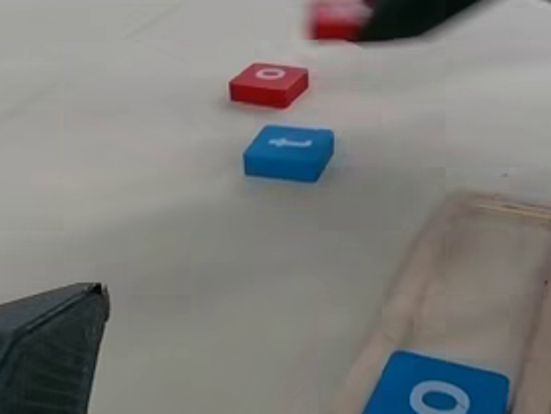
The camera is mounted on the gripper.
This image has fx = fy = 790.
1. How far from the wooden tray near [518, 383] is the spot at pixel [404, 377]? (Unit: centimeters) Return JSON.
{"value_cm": 3.2}
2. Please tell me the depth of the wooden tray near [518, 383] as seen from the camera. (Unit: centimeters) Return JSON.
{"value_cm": 19.3}
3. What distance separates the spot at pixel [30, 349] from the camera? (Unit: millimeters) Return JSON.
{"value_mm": 75}
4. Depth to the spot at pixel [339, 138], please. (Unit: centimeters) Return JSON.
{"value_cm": 34.3}
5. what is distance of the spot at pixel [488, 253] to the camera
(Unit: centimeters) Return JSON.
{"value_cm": 24.7}
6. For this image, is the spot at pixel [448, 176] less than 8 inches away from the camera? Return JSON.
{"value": false}
